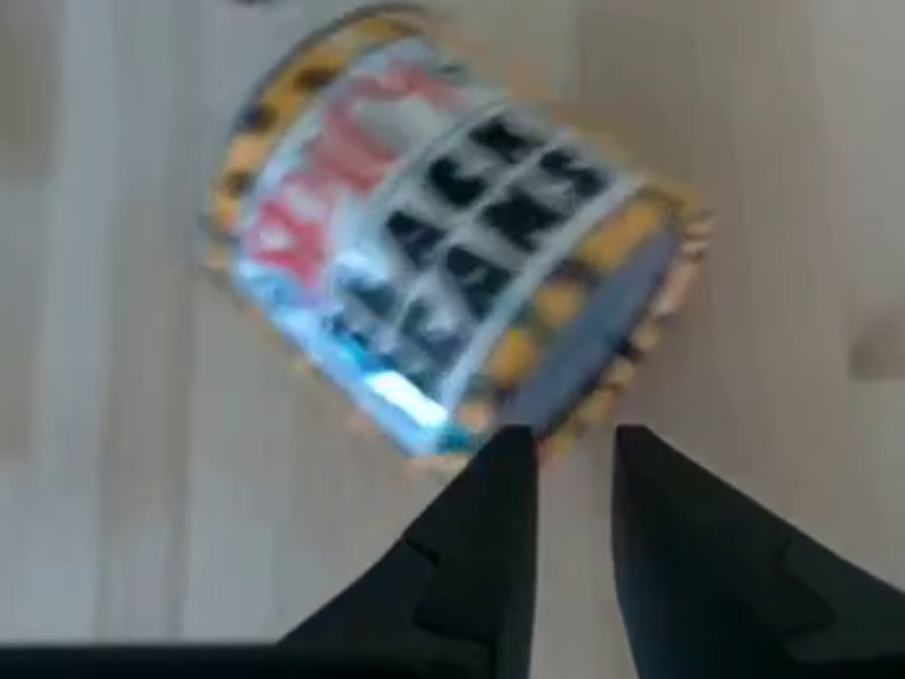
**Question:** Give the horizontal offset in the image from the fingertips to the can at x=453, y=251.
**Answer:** Left: 0.017 metres.

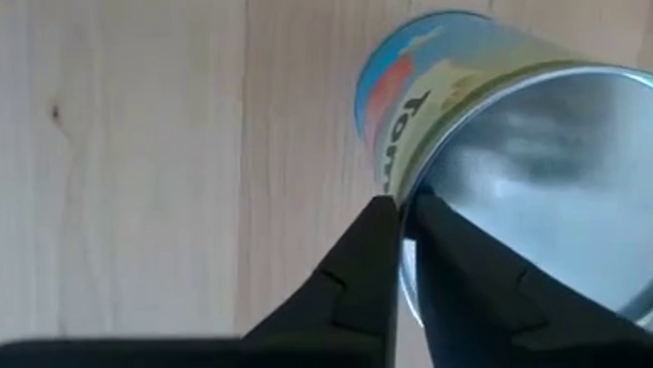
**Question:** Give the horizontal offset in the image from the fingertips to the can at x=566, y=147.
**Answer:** Right: 0.037 metres.

